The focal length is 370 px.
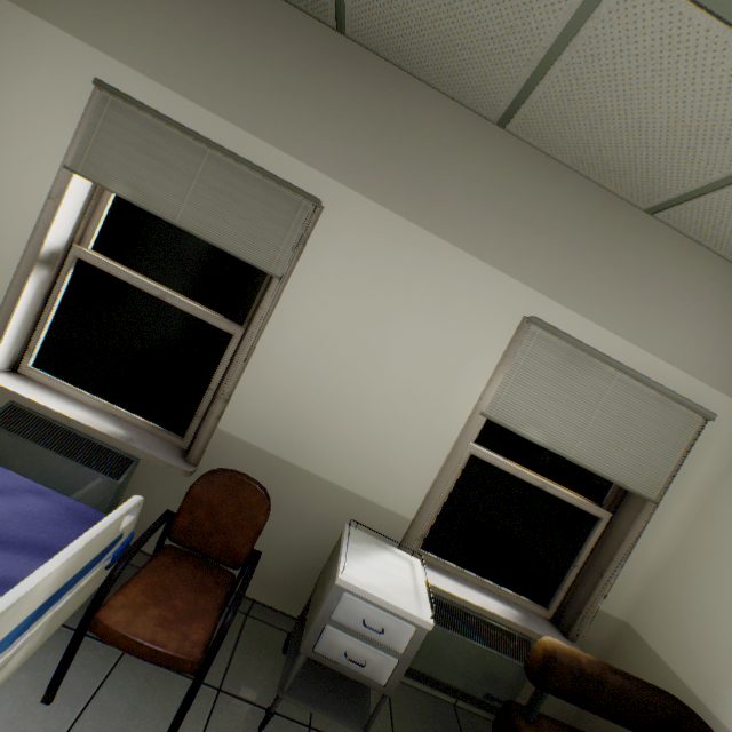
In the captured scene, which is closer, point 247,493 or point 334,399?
point 247,493

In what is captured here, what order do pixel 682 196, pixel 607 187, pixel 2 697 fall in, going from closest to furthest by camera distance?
pixel 2 697
pixel 682 196
pixel 607 187

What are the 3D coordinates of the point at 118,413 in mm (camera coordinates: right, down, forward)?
(-1539, 295, 2275)

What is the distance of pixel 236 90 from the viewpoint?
2016 mm

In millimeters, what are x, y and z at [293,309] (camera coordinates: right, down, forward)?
(-426, -332, 2146)

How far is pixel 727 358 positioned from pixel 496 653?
7.66 ft

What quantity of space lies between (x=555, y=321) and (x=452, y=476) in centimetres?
116

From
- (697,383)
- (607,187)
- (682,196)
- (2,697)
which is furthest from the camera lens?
(697,383)

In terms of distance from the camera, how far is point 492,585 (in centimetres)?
249

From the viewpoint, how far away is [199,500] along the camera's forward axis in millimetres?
1921

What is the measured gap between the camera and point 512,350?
220 cm

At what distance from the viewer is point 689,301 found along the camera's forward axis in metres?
2.23

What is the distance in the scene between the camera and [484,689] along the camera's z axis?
2303 mm

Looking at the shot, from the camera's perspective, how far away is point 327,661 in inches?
67.2

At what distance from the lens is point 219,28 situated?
78.0 inches

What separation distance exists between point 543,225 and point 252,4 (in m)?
2.02

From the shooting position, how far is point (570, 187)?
2.14 metres

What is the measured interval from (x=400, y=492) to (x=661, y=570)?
1.82 metres

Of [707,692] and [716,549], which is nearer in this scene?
[707,692]

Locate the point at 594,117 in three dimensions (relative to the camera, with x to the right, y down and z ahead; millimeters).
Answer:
(1062, -1158, 1704)

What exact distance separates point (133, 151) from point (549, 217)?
7.77 ft

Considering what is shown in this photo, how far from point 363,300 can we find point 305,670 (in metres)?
2.00
